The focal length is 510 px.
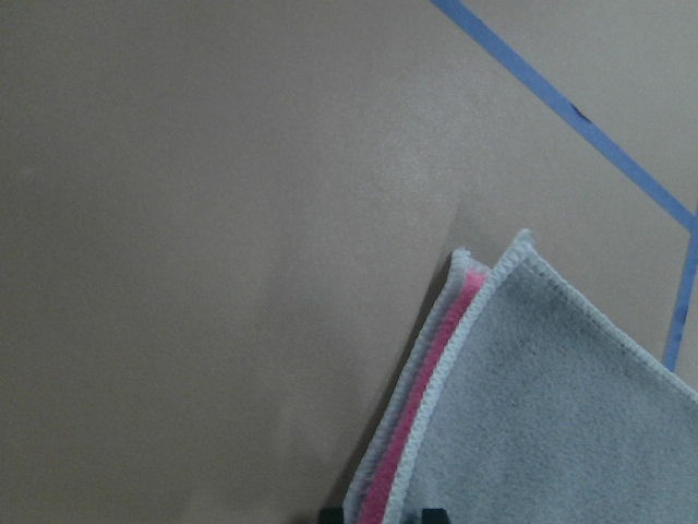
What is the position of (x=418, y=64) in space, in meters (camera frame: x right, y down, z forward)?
(0.026, -0.076, 0.193)

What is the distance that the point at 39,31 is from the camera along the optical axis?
0.137 metres

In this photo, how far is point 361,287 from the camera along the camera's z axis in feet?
0.568

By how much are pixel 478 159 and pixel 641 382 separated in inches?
4.80

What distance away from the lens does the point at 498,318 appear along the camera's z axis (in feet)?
0.626

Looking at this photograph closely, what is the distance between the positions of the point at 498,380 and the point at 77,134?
0.528 ft

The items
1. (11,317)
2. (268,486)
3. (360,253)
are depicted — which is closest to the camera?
(11,317)

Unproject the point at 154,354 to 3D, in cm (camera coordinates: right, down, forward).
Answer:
(-5.5, 2.5, 14.3)

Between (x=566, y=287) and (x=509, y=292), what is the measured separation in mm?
27

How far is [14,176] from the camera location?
0.132 m

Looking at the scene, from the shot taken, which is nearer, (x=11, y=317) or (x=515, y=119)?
(x=11, y=317)

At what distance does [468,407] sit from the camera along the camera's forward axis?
0.183 m

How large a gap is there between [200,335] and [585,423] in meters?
0.157

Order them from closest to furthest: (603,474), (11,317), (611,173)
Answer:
(11,317) < (603,474) < (611,173)

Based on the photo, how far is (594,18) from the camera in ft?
0.792

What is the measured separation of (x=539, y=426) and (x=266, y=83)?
161 millimetres

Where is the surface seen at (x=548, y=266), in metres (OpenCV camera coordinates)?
(0.078, 0.001, 0.197)

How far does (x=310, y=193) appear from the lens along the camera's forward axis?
0.169 m

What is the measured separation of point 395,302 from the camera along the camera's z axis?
0.178 meters

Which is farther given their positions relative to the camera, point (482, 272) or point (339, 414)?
point (482, 272)

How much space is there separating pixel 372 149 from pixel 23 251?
4.40 inches

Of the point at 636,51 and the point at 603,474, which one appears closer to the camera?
the point at 603,474

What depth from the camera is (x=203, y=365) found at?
0.488 ft
